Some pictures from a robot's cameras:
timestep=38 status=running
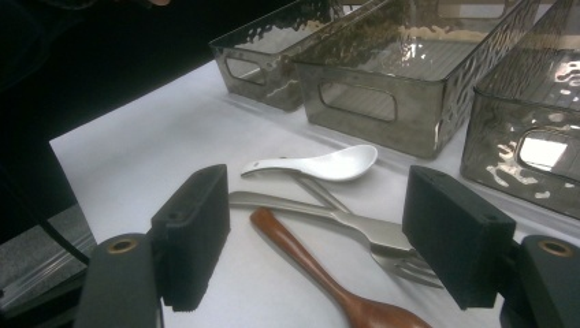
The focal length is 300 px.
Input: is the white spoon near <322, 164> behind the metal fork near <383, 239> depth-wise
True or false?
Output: True.
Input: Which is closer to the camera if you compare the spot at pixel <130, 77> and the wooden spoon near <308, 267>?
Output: wooden spoon near <308, 267>
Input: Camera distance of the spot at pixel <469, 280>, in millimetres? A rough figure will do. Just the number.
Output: 71
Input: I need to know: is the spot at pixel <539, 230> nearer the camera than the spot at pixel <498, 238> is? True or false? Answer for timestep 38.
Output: False.
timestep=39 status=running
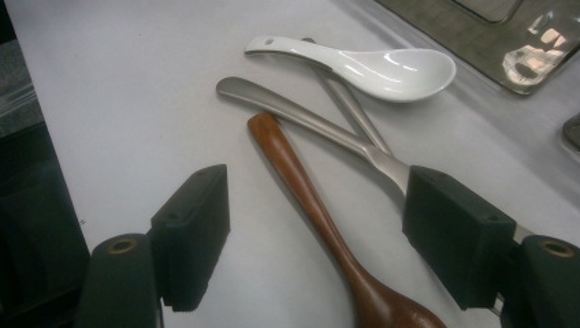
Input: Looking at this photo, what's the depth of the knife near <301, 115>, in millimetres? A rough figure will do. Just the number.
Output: 176
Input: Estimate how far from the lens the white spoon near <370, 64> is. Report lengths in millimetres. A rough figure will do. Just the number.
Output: 185
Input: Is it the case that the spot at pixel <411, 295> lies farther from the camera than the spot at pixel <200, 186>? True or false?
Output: True.
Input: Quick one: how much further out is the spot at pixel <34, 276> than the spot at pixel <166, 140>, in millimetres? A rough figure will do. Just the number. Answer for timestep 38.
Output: 730
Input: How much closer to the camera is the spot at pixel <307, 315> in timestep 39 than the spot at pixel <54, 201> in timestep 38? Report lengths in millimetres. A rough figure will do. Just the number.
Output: 1072
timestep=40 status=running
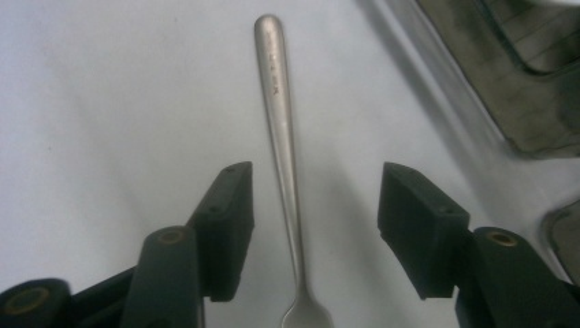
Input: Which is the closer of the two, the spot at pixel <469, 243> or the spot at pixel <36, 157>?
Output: spot at pixel <469, 243>
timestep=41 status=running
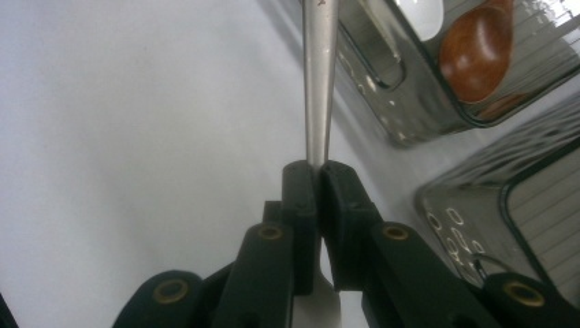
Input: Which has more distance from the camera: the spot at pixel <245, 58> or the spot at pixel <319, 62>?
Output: spot at pixel <245, 58>
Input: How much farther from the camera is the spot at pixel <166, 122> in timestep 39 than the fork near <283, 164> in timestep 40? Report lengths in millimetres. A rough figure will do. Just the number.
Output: 55
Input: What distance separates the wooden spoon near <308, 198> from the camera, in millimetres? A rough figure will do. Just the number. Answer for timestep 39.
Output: 154
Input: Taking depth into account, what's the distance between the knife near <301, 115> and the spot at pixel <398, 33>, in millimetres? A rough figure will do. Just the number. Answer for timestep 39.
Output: 100
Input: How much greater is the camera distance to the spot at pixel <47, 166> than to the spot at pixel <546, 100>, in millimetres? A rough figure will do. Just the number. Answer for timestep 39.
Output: 110
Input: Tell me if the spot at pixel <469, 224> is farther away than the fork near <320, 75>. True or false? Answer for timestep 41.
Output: True.
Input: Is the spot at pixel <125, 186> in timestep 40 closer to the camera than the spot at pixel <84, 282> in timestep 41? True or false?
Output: True.
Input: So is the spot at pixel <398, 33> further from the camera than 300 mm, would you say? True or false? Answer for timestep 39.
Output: False.
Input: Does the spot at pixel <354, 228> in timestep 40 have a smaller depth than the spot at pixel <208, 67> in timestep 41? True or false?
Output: True.
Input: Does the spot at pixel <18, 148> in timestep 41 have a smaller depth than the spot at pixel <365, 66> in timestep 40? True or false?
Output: False.
